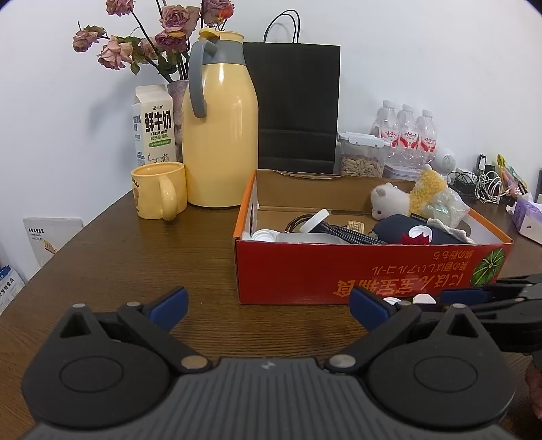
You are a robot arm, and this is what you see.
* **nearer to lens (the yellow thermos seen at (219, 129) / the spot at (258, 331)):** the spot at (258, 331)
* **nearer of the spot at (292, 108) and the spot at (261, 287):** the spot at (261, 287)
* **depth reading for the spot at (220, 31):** 322 millimeters
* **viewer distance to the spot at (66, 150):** 625 millimeters
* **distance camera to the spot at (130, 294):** 231 millimeters
